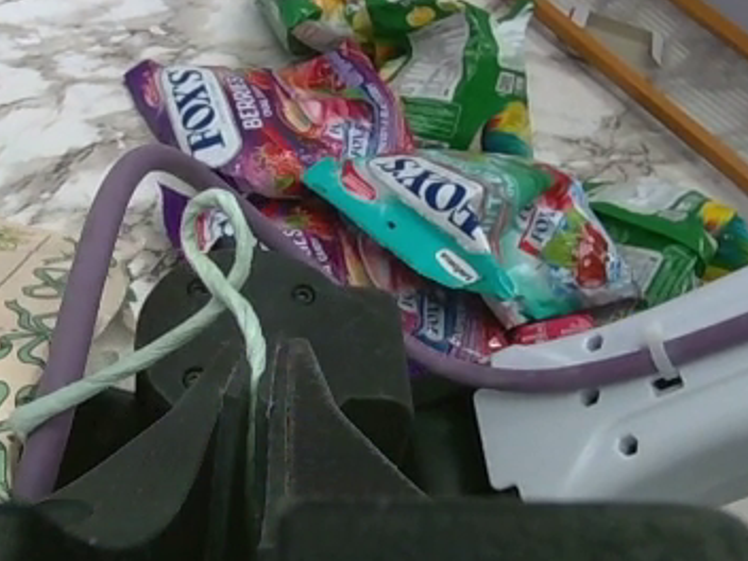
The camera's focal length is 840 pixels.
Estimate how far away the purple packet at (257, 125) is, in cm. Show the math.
Real span ≈ 14.8 cm
Edge pixels: (153, 133), (403, 114)
Span in the image = √((403 - 153)² + (133 - 114)²) = 251 px
Depth = focal length × real span / span in the image = 840 × 14.8 / 251 = 49.5 cm
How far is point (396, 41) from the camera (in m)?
0.544
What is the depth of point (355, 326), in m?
0.212
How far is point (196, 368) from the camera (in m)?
0.197
